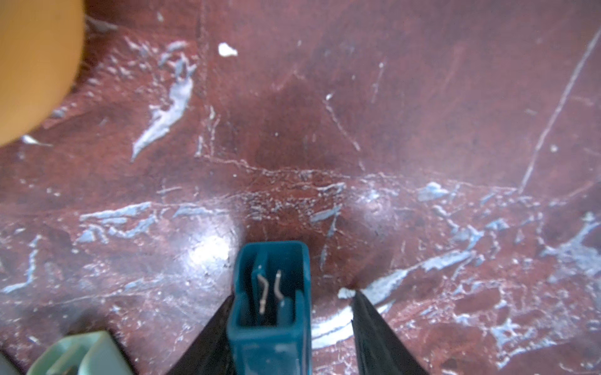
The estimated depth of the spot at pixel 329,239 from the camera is 8.7 centimetres.
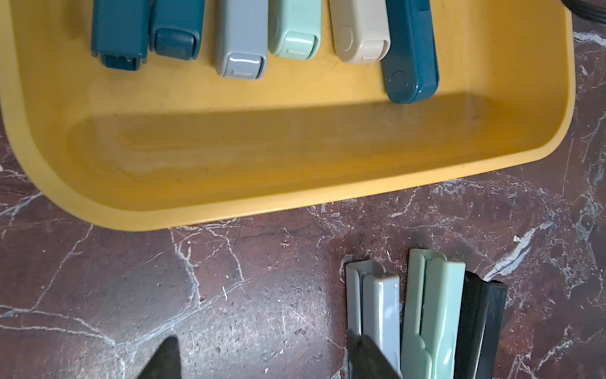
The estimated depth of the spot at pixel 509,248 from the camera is 36.7 centimetres.
